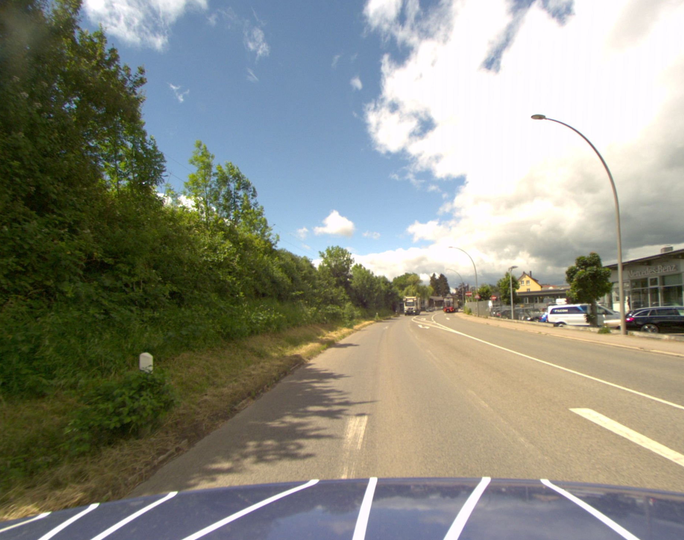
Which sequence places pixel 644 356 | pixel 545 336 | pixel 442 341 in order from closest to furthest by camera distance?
pixel 644 356 < pixel 442 341 < pixel 545 336

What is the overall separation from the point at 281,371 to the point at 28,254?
4931 millimetres

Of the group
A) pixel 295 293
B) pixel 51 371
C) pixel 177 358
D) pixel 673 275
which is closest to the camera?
pixel 51 371

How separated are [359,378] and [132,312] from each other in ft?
17.1

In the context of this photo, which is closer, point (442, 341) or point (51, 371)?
point (51, 371)

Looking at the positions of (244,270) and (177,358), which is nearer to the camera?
(177,358)

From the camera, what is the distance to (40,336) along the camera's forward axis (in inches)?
185

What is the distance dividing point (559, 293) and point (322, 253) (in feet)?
210

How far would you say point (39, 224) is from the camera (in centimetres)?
631

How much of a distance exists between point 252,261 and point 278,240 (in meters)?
7.16

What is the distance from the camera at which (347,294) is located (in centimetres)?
3832

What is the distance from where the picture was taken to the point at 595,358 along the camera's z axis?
8900 millimetres

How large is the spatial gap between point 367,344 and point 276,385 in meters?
8.12

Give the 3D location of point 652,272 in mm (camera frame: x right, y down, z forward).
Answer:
(26949, 195, 26629)

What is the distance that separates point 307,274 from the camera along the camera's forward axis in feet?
83.9

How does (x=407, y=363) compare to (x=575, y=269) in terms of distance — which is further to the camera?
(x=575, y=269)

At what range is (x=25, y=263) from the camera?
19.0 feet

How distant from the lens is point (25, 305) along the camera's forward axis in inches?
233

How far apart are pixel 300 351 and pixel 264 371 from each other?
11.6ft

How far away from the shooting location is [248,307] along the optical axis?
12.3 m

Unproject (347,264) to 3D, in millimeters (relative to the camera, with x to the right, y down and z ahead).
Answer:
(897, -441, 39608)

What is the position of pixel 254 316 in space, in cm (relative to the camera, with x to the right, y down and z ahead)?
(-282, 157, 1118)

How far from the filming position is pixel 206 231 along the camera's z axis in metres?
14.9
